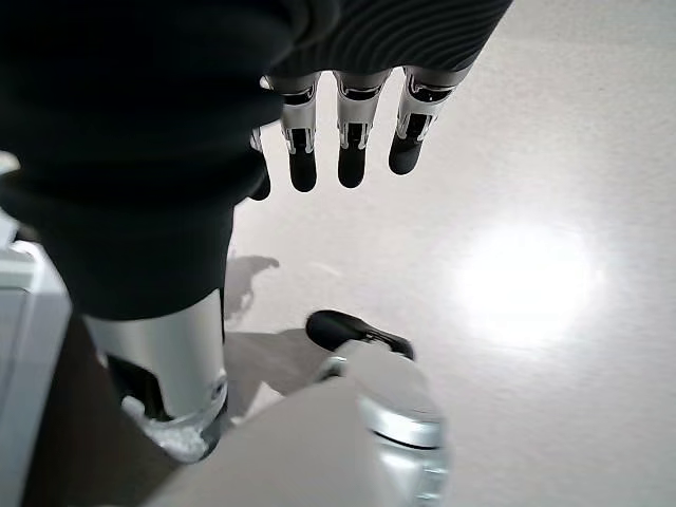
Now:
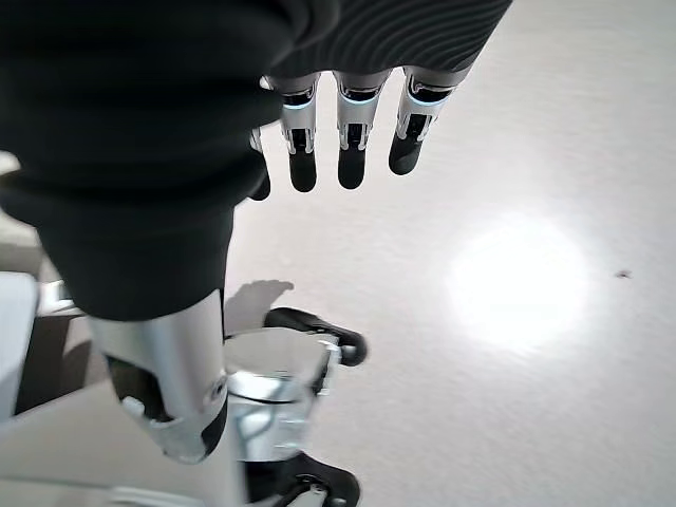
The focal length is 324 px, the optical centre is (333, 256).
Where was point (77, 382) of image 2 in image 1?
hidden
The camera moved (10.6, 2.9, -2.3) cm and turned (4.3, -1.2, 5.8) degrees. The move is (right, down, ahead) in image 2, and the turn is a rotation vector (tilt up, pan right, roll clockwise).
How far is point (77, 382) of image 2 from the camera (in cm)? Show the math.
Same point in image 1: hidden, so can't triangulate
Depth ≈ 70.8 cm
